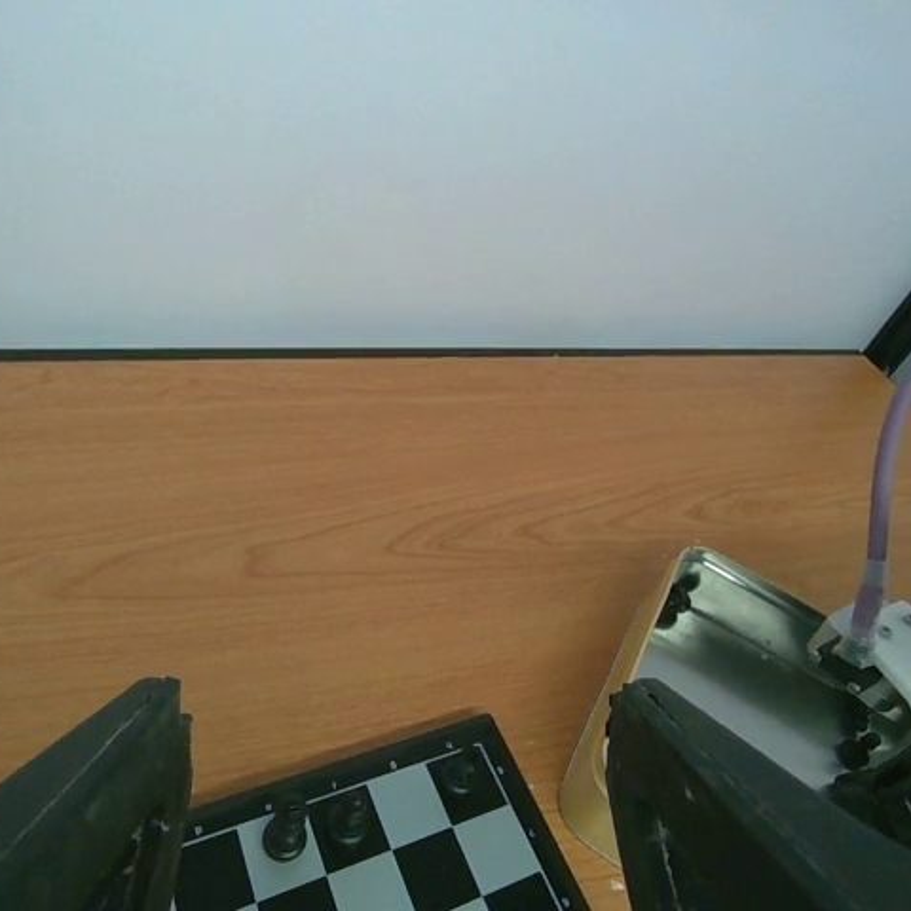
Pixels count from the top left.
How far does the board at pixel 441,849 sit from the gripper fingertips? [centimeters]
28.5 centimeters
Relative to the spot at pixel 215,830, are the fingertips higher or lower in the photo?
higher
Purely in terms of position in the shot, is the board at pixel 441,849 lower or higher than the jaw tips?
lower
